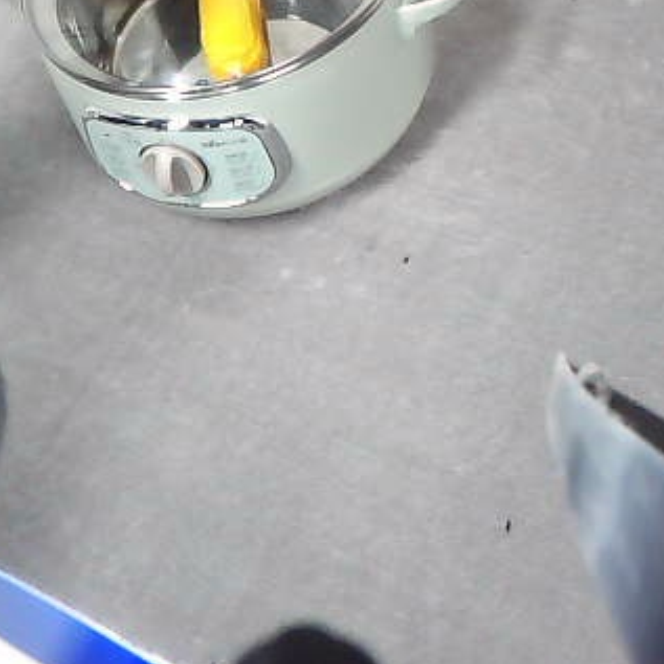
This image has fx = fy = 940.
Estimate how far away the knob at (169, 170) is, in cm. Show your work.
Real size ≈ 3.6 cm
Edge pixels: (145, 170), (206, 170)
Apparent size = 206 − 145 = 61 px
Distance = focal length × real size ÷ apparent size = 940 × 3.6 ÷ 61 = 55.5 cm
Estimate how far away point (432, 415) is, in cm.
51.1
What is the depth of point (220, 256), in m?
0.595
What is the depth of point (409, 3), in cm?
52.4
